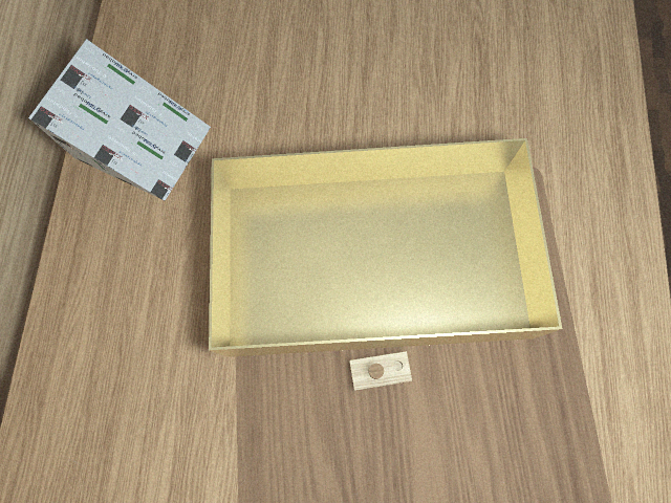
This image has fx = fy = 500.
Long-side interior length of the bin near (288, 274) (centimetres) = 37 cm
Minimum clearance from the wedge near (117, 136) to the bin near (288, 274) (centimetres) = 7 cm
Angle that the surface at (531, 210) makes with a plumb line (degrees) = 0 degrees
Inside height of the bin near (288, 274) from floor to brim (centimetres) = 9 cm
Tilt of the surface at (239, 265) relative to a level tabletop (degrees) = 0 degrees
